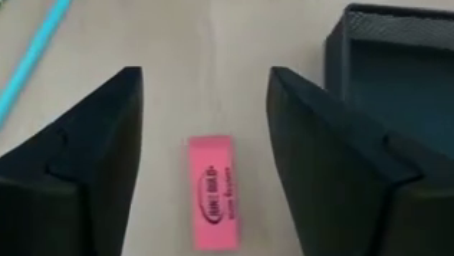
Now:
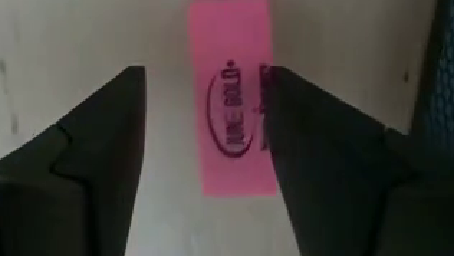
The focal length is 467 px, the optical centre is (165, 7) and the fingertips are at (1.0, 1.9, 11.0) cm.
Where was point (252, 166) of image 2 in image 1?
[225, 229]
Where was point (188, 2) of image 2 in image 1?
[187, 138]
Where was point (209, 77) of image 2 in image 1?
[199, 177]
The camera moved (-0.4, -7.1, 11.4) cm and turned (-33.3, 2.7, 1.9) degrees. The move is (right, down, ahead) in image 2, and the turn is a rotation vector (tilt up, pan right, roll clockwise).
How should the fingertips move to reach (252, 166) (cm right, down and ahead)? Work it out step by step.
In image 1: (225, 229)
Lens distortion: small
Without the rotation = (225, 229) rotated by (33.3, -2.7, -1.9) degrees = (200, -59)
Parallax in y = -59 - 166 = -225 px
Pixels from centre = -59 - 7 = -66 px
Depth = (focal length * move down - pixels from centre * move ahead) / parallax = (467 * (-7.1) - (-66) * 11.4) / (-225) = (-3315.7 - (-752.4)) / (-225) = -2563.3 / (-225) = 11.4 cm
Right of the camera = (x - centre x) * depth / focal length = (252 - 165) * 11.4 / 467 = 2.1 cm
Down from the camera = (y - centre y) * depth / focal length = (166 - 7) * 11.4 / 467 = 3.9 cm
Offset = (right, down, depth) - fingertips = (2.1, 3.9, 11.4) - (1.0, 1.9, 11.0) = (1.1, 2.0, 0.4) cm
Between the fingers? no
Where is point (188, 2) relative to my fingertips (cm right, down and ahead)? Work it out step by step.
In image 1: (187, 138)
Lens distortion: small
Without the rotation = (187, 138) rotated by (33.3, -2.7, -1.9) degrees = (164, -142)
Parallax in y = -142 - 2 = -144 px
Pixels from centre = -142 - 7 = -149 px
Depth = (focal length * move down - pixels from centre * move ahead) / parallax = (467 * (-7.1) - (-149) * 11.4) / (-144) = (-3315.7 - (-1698.6)) / (-144) = -1617.1 / (-144) = 11.2 cm
Right of the camera = (x - centre x) * depth / focal length = (188 - 165) * 11.2 / 467 = 0.6 cm
Down from the camera = (y - centre y) * depth / focal length = (2 - 7) * 11.2 / 467 = -0.1 cm
Offset = (right, down, depth) - fingertips = (0.6, -0.1, 11.2) - (1.0, 1.9, 11.0) = (-0.4, -2.0, 0.2) cm
Between the fingers? no
